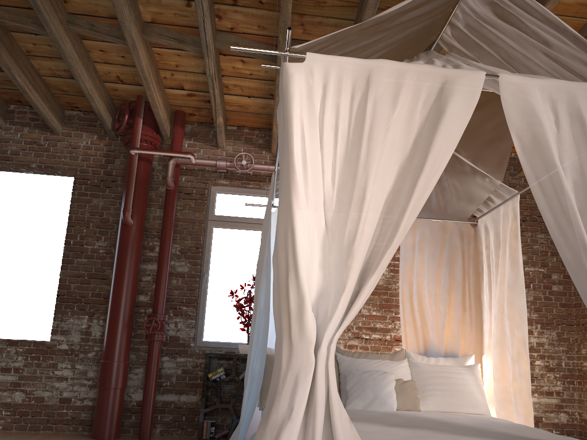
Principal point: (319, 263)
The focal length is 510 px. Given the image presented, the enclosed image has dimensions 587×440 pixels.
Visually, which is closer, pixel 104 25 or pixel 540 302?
pixel 104 25

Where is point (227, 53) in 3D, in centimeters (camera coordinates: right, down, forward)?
(-81, -185, 445)

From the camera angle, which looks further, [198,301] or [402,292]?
[198,301]

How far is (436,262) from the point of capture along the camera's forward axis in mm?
4386

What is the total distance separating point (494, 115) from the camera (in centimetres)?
347

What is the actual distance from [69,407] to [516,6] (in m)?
5.03

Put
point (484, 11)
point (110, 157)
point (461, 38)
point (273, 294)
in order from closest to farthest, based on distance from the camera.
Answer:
point (273, 294), point (484, 11), point (461, 38), point (110, 157)

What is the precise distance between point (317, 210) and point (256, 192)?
3.76 meters

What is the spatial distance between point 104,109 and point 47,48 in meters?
0.72

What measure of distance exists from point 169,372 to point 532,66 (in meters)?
4.23

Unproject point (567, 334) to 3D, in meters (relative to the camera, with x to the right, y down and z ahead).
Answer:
(2.83, 0.80, 5.74)

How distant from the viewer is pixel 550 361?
5667 mm

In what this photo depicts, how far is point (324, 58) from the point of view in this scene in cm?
210

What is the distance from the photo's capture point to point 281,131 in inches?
87.5

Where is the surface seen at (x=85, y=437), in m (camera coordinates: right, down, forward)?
(-2.19, 1.64, 4.76)

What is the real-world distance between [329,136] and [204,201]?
12.1 ft

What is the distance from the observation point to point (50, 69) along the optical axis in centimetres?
478

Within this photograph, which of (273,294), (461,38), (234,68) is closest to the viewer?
(273,294)

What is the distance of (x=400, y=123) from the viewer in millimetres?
2113

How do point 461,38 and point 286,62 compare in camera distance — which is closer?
point 286,62

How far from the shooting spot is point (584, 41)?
2.34 meters

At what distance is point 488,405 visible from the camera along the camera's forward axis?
3860 millimetres

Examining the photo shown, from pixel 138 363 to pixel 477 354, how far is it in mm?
3305
